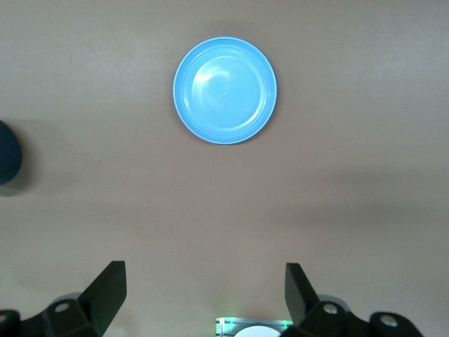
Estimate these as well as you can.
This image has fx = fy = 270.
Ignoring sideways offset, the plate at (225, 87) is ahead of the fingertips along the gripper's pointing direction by 393 millimetres.
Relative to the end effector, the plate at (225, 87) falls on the right.
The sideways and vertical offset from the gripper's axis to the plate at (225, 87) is 13 millimetres right and 177 millimetres up.
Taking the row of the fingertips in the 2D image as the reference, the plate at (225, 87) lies above it.
